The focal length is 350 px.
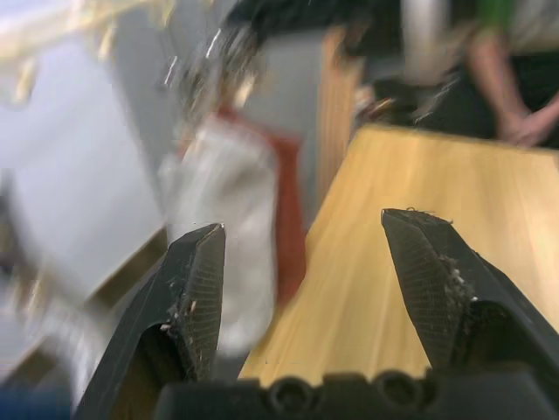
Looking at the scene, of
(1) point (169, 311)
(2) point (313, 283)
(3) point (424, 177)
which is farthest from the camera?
(3) point (424, 177)

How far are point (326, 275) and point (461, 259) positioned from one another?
28.7 centimetres

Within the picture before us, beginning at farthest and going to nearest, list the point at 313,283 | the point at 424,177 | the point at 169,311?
1. the point at 424,177
2. the point at 313,283
3. the point at 169,311

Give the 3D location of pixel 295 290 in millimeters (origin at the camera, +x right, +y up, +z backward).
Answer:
(14, -77, -331)

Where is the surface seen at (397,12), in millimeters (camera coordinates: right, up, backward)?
(45, 76, -132)

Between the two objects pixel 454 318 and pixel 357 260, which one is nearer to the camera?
pixel 454 318

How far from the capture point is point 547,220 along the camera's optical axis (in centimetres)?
41.5

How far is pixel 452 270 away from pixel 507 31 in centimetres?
12.2

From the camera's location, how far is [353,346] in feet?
0.972

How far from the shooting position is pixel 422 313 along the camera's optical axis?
81mm

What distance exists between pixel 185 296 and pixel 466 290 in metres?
0.053

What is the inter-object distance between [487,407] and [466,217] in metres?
0.425

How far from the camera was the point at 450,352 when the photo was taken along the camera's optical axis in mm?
69

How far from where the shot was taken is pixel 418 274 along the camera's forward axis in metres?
0.081

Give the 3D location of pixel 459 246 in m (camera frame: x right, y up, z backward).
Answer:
(0.039, -0.008, -0.074)

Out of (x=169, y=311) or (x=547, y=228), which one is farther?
(x=547, y=228)

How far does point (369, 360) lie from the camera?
0.287 meters

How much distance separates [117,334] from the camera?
0.062 m

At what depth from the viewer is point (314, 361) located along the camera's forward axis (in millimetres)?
286

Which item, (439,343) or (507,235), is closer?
(439,343)

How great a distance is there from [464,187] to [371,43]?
39.5 cm

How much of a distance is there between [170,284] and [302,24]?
4.88 inches

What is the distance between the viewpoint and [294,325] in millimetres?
309
